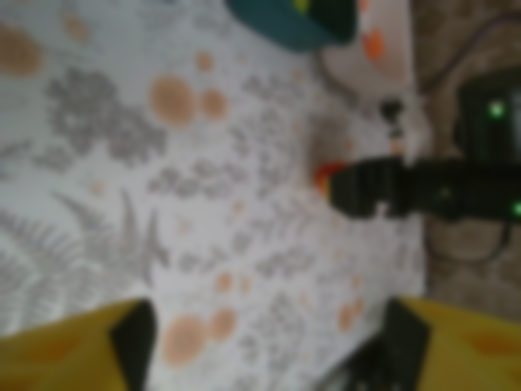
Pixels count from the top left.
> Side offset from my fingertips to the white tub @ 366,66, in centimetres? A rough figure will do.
That's 12 cm to the right.
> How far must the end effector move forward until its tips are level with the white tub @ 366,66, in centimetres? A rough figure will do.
The white tub @ 366,66: 34 cm.
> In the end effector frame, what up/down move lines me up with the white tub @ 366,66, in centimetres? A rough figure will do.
The white tub @ 366,66 is 5 cm up.
